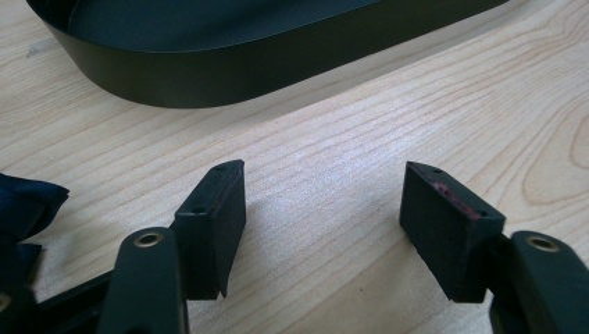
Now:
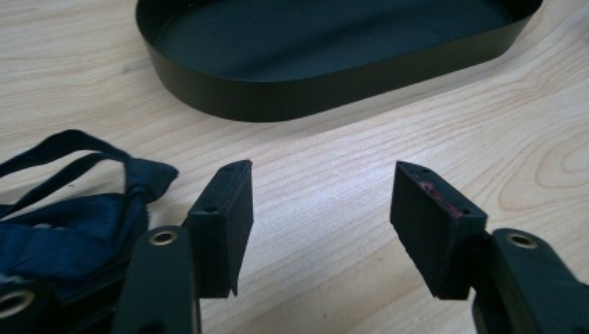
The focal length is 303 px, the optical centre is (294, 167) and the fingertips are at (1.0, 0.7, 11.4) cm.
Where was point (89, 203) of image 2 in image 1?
out of view
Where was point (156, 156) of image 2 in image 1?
[61, 164]
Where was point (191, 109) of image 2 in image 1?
[112, 97]
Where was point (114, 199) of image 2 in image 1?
out of view
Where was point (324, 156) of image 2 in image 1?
[285, 147]
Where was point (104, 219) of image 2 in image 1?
out of view
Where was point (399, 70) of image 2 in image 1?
[381, 24]
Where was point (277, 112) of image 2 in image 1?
[224, 92]
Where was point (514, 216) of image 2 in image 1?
[545, 212]
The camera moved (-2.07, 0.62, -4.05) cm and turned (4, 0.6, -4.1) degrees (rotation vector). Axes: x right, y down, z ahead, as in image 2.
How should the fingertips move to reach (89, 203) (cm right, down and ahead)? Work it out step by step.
Same point in image 1: out of view, so can't triangulate
Estimated depth ≈ 12.6 cm
Right of the camera = (x - centre x) * depth / focal length = (89 - 294) * 12.6 / 303 = -8.5 cm
Down from the camera = (y - centre y) * depth / focal length = (203 - 167) * 12.6 / 303 = 1.5 cm
Offset = (right, down, depth) - fingertips = (-8.5, 1.5, 12.6) - (1.0, 0.7, 11.4) = (-9.5, 0.8, 1.2) cm
Between the fingers? no
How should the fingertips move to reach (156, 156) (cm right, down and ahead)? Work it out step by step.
Same point in image 1: (61, 164)
Lens distortion: small
Corrected for the turn = (61, 164) rotated by (-4, -0.6, 4.1) degrees = (56, 168)
Parallax in x = 56 - 156 = -100 px
Pixels from centre = 56 - 294 = -238 px
Depth = (focal length * move right - pixels from centre * move ahead) / parallax = (303 * (-2.07) - (-238) * (-4.05)) / (-100) = (-627.21 - 963.9) / (-100) = -1591.11 / (-100) = 15.9 cm
Right of the camera = (x - centre x) * depth / focal length = (156 - 294) * 15.9 / 303 = -7.2 cm
Down from the camera = (y - centre y) * depth / focal length = (156 - 167) * 15.9 / 303 = -0.6 cm
Offset = (right, down, depth) - fingertips = (-7.2, -0.6, 15.9) - (1.0, 0.7, 11.4) = (-8.2, -1.3, 4.5) cm
Between the fingers? no
